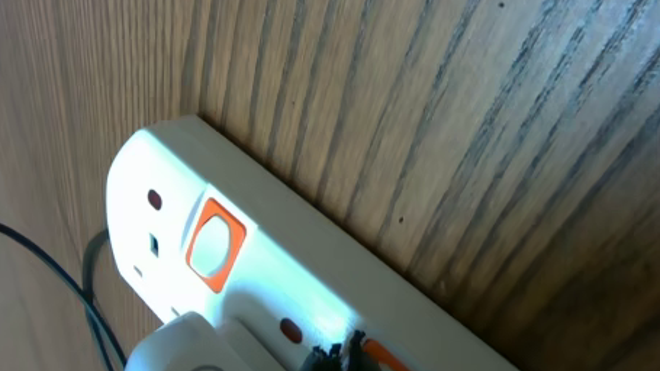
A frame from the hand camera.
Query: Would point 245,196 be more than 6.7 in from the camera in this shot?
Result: No.
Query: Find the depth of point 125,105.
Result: It's roughly 18.6 cm from the lens.
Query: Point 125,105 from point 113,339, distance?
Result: Straight line: 19.2 cm.
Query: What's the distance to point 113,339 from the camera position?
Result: 31.0 cm or so.
